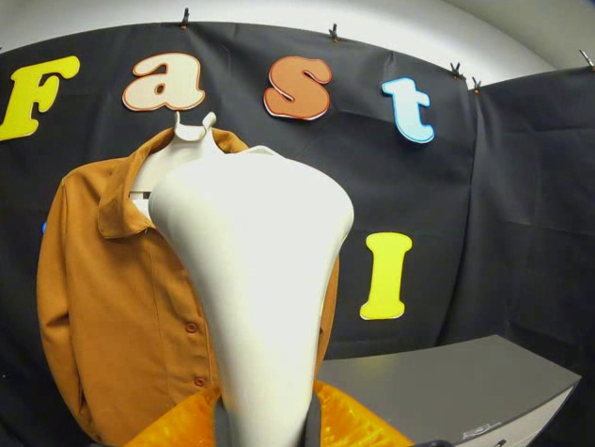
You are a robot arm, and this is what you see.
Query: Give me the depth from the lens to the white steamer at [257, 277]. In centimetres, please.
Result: Approximately 10.7 centimetres.
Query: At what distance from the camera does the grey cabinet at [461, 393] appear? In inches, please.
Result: 14.9 inches or so.
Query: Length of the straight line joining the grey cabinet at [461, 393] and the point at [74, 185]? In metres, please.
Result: Approximately 0.700 metres.
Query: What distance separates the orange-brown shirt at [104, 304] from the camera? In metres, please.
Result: 0.326 metres.
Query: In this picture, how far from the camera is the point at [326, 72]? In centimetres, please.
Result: Close to 83.7 centimetres.
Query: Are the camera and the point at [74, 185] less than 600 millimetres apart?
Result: yes
